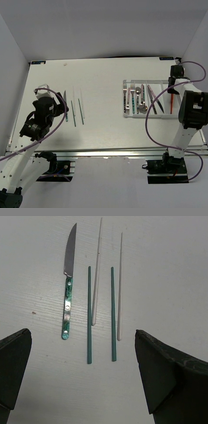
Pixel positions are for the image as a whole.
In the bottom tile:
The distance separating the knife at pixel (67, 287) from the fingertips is 0.22 metres.
